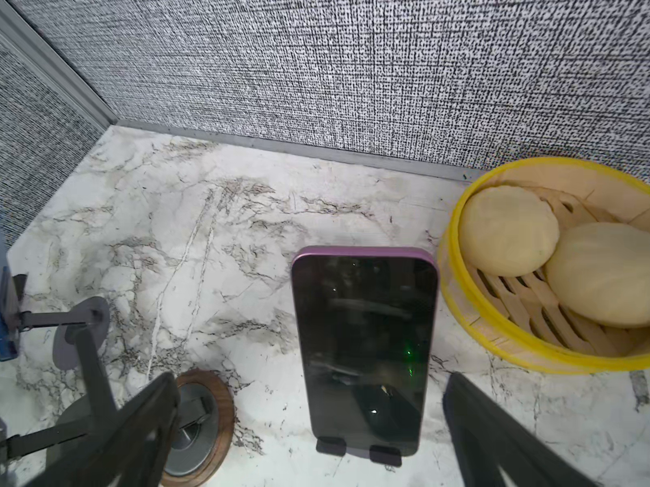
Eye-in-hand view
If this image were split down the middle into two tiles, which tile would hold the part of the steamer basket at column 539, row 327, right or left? right
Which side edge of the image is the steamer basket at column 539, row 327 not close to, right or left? left
